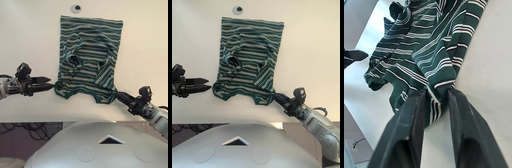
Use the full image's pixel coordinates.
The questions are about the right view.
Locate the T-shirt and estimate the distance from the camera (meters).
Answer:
(437,96), 0.099 meters

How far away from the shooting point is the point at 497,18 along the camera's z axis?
0.382 feet

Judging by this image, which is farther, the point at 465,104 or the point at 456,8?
the point at 456,8

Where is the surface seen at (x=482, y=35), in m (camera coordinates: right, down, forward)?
(0.062, -0.055, 0.121)

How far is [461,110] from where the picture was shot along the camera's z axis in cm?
6.3

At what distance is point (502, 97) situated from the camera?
0.286 feet

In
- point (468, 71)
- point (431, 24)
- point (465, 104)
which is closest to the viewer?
point (465, 104)

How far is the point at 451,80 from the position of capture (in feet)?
0.333

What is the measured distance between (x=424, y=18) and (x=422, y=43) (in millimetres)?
71

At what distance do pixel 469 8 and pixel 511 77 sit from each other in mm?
95

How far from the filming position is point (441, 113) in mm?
107

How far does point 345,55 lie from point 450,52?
31.7cm

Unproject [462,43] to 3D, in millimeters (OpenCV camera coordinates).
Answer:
(39, -46, 122)

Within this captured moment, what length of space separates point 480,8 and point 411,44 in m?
0.126

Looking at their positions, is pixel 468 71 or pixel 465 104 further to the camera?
pixel 468 71

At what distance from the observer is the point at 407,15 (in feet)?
0.817

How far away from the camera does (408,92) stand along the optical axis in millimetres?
158

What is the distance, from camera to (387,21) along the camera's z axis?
320 millimetres
